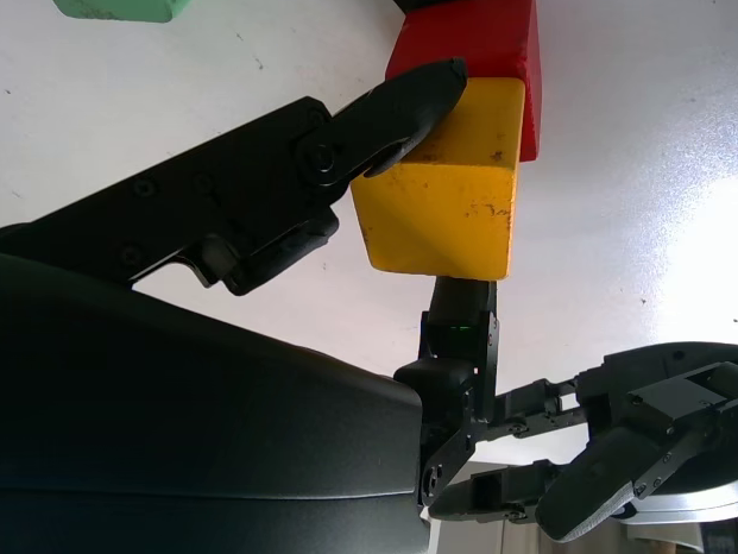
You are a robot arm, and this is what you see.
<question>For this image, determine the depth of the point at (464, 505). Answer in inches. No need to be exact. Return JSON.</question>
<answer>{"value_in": 10}</answer>
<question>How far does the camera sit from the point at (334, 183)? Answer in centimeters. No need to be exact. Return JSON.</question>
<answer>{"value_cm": 9}</answer>
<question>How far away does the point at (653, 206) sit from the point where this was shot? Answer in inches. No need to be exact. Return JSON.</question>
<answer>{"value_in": 10}</answer>
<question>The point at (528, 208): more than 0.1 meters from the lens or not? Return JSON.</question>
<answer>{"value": true}</answer>
